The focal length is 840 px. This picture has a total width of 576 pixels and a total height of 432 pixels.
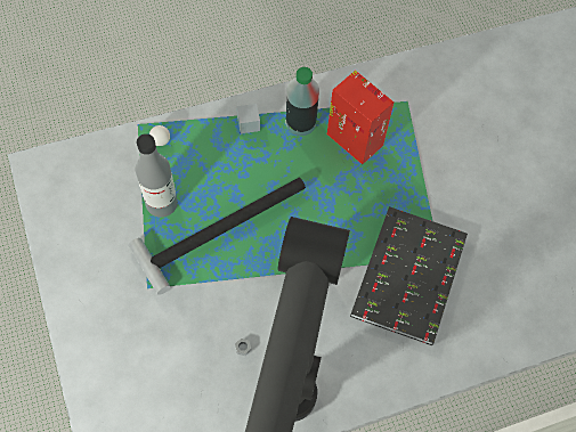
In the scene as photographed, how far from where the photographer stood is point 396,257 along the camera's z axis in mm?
1554

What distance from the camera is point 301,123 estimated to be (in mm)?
1635

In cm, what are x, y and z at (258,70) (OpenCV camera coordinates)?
(-9.9, -48.9, 283.6)

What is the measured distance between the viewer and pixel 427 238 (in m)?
1.571

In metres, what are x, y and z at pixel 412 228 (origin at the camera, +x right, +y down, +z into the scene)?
(0.235, 0.024, 1.580)

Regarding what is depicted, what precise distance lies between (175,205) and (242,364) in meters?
0.328

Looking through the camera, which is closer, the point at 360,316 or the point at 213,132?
the point at 360,316

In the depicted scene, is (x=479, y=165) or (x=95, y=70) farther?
(x=95, y=70)

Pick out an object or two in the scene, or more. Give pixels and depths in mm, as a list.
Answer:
- bottle [302, 103]: 1569 mm
- hammer [205, 235]: 1555 mm
- block [248, 119]: 1645 mm
- box [358, 116]: 1530 mm

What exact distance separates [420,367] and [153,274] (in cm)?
50.5

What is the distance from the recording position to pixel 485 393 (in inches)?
93.98

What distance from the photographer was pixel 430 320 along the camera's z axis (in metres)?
1.503

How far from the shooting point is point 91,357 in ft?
4.863

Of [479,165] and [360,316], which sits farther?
[479,165]

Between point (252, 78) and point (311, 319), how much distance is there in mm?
1917

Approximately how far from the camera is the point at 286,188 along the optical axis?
1599mm

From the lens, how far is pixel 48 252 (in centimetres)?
156.4

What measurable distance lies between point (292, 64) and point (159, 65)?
0.444 meters
